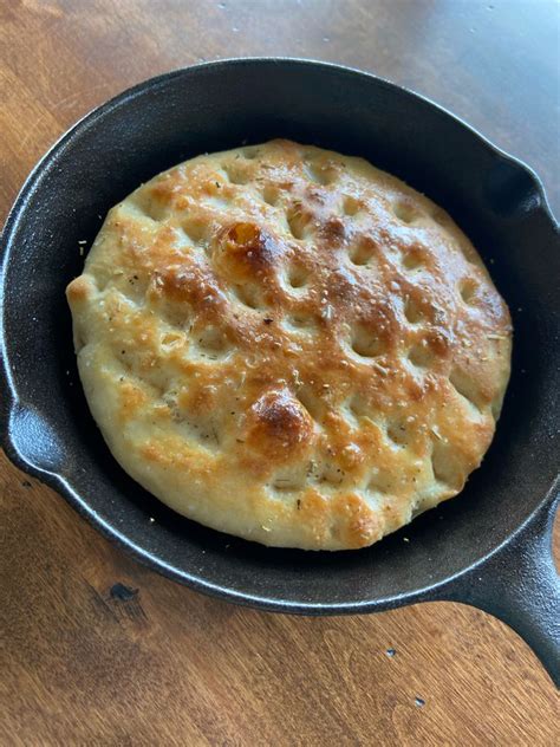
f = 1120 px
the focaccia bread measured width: 190 mm
